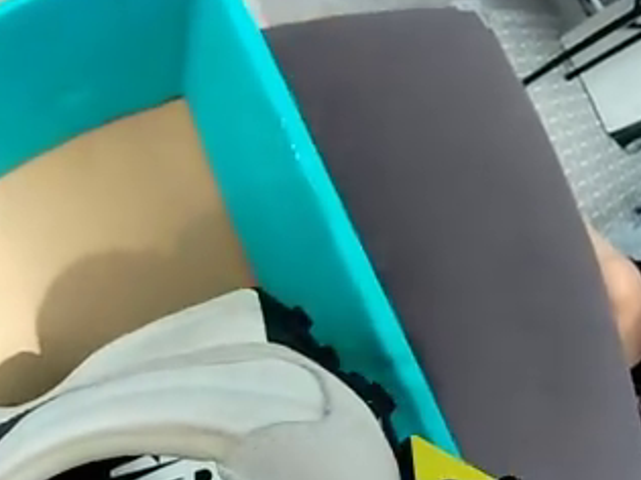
Comparing the spot at pixel (90, 177) with the spot at pixel (369, 116), the object at greater depth is the spot at pixel (369, 116).
In camera coordinates, the spot at pixel (39, 448) has a depth of 7.1 cm.
The distance from the camera to the spot at pixel (542, 308) is 34.1 cm.
The direct distance between the spot at pixel (369, 116) and the spot at pixel (593, 403) works out to 34.8 cm.
Out of the spot at pixel (29, 165) and the spot at pixel (593, 403), closest to the camera is the spot at pixel (29, 165).
From the lens, the spot at pixel (491, 194) is about 34.6 cm away.
The vector from the spot at pixel (542, 308) to the spot at pixel (29, 165) has a length of 41.8 cm.
The distance from the spot at pixel (39, 448) to the spot at pixel (90, 177) is 20.9 cm.
